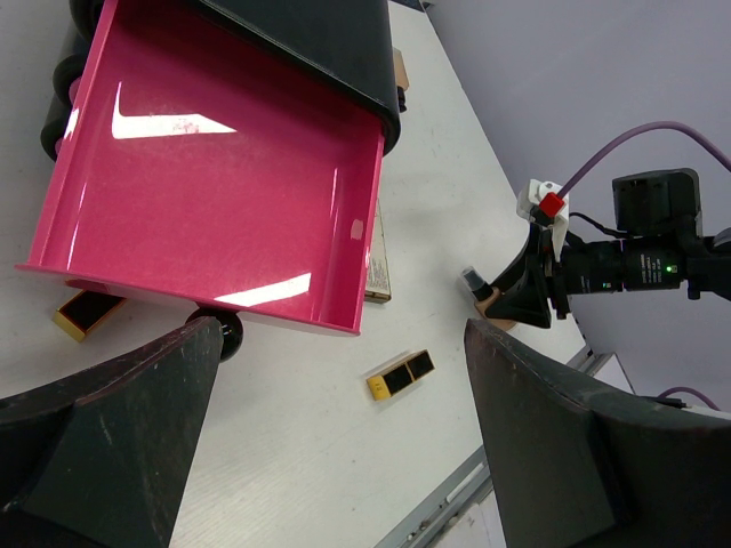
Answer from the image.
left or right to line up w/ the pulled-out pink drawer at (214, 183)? left
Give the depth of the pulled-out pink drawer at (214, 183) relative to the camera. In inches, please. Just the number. 10.3
